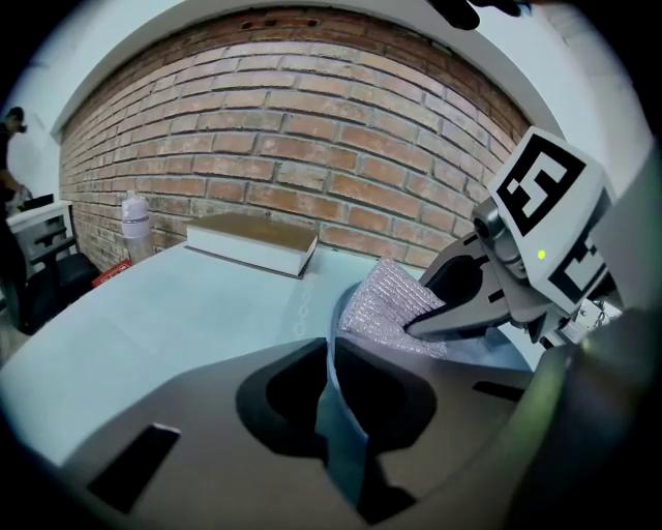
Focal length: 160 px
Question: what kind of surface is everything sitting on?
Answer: it's a smooth, pale table top with a light bluish tint.

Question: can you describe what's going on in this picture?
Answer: two grippers are working over a pale table, and the one on the right is holding a shiny, pinkish, textured piece of material. a thick book or box and a bottle sit further back, in front of a brick wall. there's also a person and a black chair off to the left.

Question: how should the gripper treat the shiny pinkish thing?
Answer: it looks soft and flexible, so hold it gently and don't yank on it.

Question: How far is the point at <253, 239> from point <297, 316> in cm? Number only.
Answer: 12.8

